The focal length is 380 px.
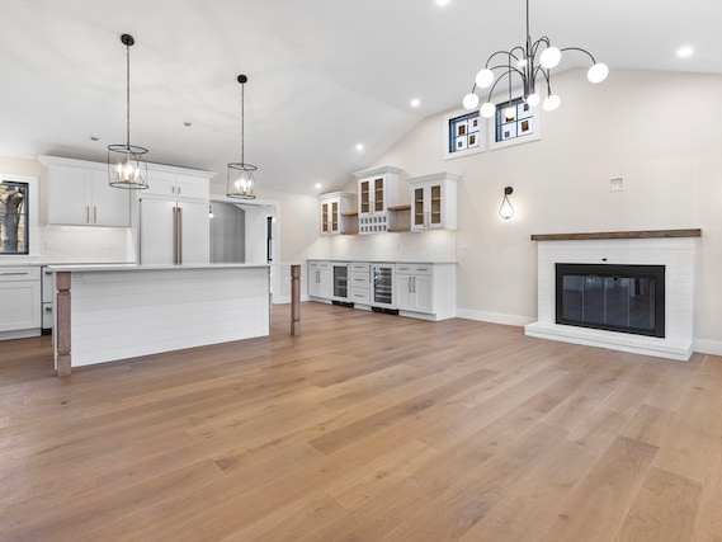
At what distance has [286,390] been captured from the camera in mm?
2912

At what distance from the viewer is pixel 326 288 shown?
7994 mm

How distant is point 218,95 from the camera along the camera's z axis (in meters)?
5.06

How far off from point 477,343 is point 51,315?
5460 millimetres

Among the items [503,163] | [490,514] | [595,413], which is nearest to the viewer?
[490,514]

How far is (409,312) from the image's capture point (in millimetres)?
6365

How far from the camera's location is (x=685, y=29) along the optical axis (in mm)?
3194

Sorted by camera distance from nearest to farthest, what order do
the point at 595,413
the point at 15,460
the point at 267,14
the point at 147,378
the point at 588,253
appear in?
the point at 15,460
the point at 595,413
the point at 147,378
the point at 267,14
the point at 588,253

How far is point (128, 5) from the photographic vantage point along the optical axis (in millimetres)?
3570

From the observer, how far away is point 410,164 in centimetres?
701

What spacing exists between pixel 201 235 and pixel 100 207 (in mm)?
1420

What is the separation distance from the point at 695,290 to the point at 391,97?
463 centimetres

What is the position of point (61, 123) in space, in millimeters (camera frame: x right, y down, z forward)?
(-3861, -1900, 4892)

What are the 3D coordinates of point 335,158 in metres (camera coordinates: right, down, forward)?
(-0.49, -2.19, 7.28)

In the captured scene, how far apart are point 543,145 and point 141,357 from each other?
5.60 metres

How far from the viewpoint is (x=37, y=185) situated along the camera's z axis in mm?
5354

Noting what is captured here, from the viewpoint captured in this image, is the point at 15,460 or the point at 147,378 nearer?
the point at 15,460

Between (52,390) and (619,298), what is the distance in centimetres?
567

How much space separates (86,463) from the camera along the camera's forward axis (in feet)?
6.20

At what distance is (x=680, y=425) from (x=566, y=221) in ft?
10.6

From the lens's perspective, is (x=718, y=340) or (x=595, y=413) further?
(x=718, y=340)

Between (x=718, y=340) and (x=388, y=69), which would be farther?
(x=388, y=69)

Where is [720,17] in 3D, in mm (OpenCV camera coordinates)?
(2780, -1964, 2870)
